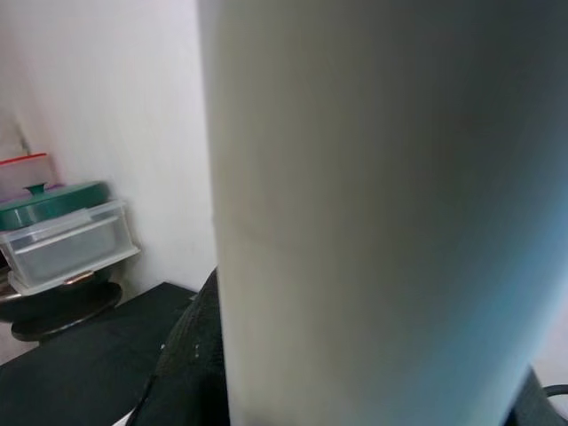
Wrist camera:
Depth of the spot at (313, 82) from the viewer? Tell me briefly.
2 in, roughly.

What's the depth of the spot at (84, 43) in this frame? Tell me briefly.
31 in from the camera.

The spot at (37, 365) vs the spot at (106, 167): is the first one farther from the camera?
No

